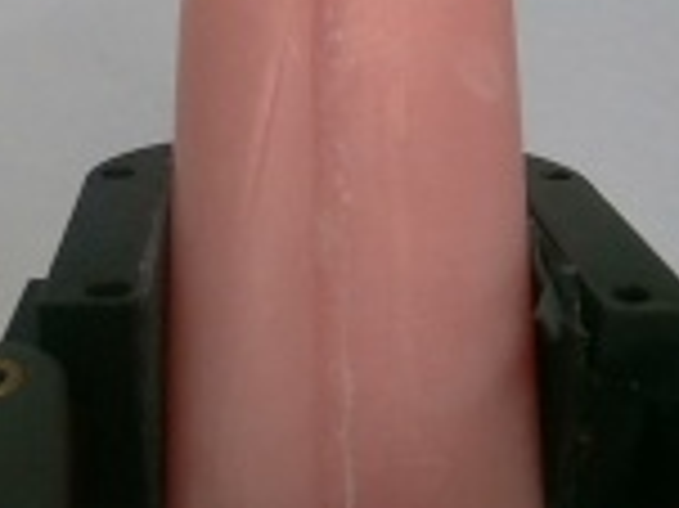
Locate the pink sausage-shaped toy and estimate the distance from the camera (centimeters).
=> [348, 321], 7.8 centimetres
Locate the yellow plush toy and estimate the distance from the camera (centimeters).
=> This photo doesn't show any yellow plush toy.
